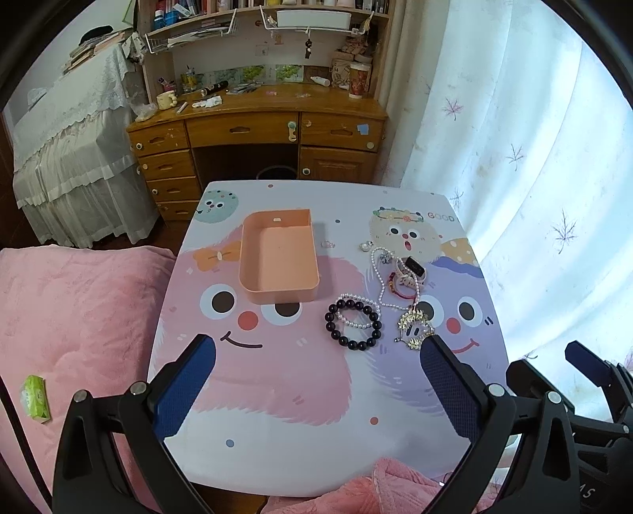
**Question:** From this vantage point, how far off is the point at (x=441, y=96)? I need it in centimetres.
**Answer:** 44.6 cm.

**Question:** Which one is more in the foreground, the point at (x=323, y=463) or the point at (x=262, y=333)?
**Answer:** The point at (x=323, y=463).

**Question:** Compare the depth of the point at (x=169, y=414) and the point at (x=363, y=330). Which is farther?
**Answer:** The point at (x=363, y=330).

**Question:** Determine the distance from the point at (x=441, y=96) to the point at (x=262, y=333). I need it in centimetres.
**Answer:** 68.3 cm.

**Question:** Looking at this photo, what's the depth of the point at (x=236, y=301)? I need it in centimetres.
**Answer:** 40.4 cm.

